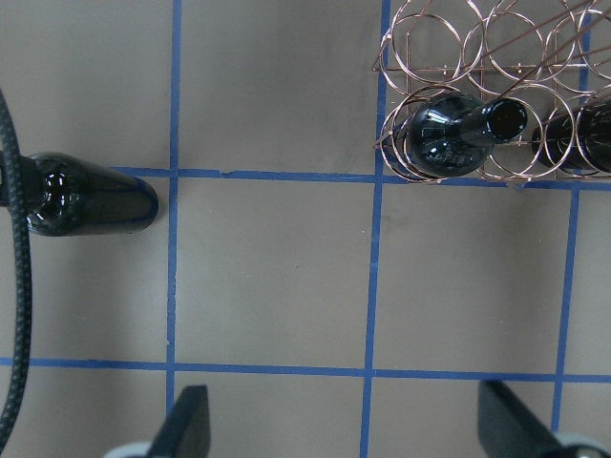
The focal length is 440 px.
Input: Must the end effector translate rightward to align with the wine bottle at (452, 131)? (yes/no)
Output: yes
Input: Along the line the hand is pointing, how far ahead of the fingertips does the wine bottle at (452, 131) lie, in millimetres?
Output: 186 mm
